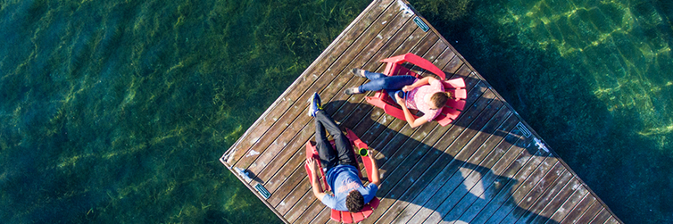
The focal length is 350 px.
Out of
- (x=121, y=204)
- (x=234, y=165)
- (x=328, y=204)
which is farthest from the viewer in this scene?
(x=121, y=204)

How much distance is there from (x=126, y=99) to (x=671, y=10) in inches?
438

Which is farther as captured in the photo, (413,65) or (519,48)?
(519,48)

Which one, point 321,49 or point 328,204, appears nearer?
point 328,204

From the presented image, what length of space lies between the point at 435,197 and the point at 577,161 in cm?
354

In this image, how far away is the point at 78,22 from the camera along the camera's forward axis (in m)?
6.83

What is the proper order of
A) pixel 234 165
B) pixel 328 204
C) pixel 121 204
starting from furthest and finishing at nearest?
pixel 121 204
pixel 234 165
pixel 328 204

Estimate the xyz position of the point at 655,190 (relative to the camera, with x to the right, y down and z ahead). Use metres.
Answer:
(6.39, 1.57, 7.49)

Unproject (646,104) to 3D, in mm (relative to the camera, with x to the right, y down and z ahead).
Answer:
(6202, -148, 7440)

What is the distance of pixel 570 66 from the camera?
7.39 m

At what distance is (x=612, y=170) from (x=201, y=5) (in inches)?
353

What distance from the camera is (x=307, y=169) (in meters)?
5.59

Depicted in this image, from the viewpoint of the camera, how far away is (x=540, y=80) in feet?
24.2

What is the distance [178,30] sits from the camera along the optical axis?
22.9 ft

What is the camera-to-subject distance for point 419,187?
6044mm

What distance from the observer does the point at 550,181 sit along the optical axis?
20.2ft

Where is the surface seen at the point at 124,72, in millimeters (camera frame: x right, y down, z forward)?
(-4286, -792, 6892)

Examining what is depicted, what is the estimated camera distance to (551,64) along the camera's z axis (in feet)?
24.2

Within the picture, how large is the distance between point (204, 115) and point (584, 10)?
797 centimetres

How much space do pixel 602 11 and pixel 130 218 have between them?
10.5 metres

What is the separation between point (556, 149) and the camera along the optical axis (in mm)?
7409

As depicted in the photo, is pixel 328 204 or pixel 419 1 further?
pixel 419 1

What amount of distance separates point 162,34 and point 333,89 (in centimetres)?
379
